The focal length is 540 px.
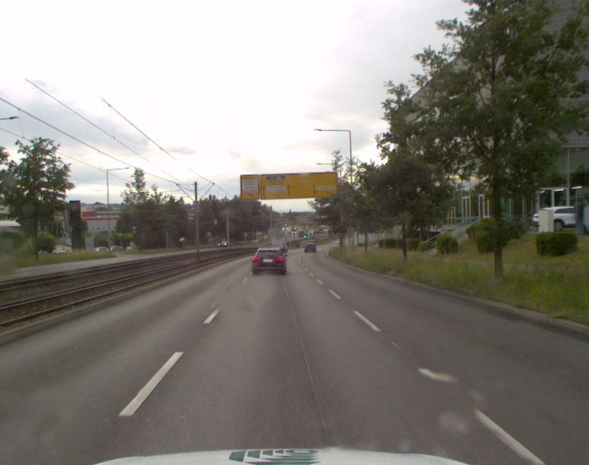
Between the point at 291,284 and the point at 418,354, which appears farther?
the point at 291,284

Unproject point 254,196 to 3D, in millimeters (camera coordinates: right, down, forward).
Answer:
(-4312, -3684, 56318)

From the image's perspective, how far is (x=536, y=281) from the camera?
14.0m

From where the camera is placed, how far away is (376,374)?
21.2 ft

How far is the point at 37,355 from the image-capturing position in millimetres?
7519

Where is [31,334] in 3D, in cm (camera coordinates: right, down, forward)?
(-463, 177, 922)

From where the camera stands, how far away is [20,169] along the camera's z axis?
4800 cm

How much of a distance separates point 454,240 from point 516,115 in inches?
982

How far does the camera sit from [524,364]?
6.98m

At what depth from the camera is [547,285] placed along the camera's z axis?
13275 millimetres

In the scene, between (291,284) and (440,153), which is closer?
(440,153)

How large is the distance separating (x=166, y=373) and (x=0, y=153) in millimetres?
37823

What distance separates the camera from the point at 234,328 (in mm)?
9908

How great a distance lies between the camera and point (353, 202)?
41.5 m

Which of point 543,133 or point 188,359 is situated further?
point 543,133

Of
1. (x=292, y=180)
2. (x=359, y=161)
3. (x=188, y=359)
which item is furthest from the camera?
(x=292, y=180)

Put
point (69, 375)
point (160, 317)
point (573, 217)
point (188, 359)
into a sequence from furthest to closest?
point (573, 217) → point (160, 317) → point (188, 359) → point (69, 375)

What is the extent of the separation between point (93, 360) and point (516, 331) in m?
6.93

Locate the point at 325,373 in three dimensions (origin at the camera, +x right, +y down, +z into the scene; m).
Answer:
(0.35, 1.67, 6.47)

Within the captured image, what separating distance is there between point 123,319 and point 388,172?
1857 centimetres

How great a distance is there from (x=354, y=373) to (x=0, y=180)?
38038mm

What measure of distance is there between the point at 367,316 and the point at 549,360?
4971 millimetres

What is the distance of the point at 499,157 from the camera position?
1484 centimetres
